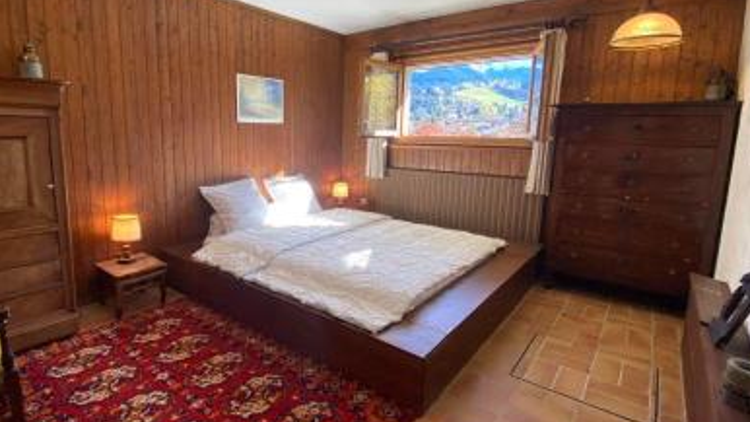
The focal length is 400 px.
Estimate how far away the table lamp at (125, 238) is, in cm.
284.8
